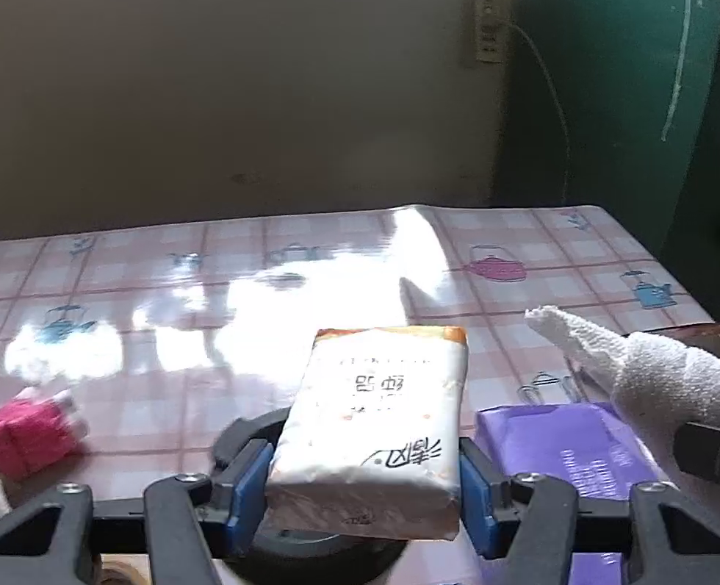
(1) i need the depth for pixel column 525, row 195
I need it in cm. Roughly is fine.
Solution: I'd estimate 124 centimeters.
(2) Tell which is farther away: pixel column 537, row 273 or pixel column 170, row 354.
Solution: Pixel column 537, row 273 is more distant.
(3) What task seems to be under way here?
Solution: The gripper seems to be picking up or moving a small packet.
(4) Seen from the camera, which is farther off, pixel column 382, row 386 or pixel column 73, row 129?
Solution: Pixel column 73, row 129 is further.
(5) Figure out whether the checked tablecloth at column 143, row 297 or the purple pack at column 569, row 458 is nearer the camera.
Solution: Looks like the purple pack.
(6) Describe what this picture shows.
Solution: A gripper holds a white packet with Chinese writing above a sunlit table, with a purple packet, a white towel-like cloth and a bright pink item nearby.
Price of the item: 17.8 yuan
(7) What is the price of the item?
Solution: 17.8 yuan
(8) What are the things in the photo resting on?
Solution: A table with a checked, kettle-print cover
